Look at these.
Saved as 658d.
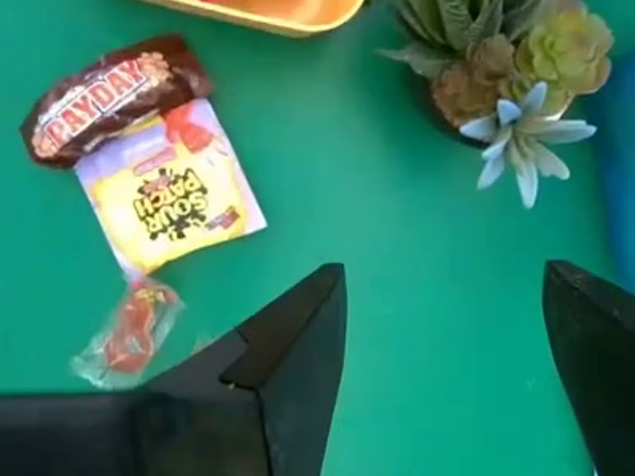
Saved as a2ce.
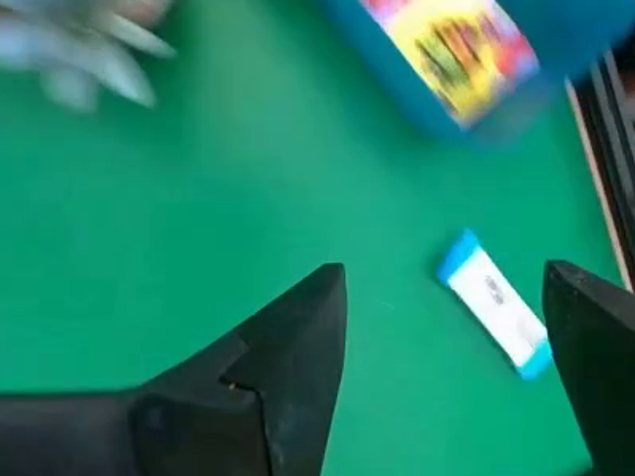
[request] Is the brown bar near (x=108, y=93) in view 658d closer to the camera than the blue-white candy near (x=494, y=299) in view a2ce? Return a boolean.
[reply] True
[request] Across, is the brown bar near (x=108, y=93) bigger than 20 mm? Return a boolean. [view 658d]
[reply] True
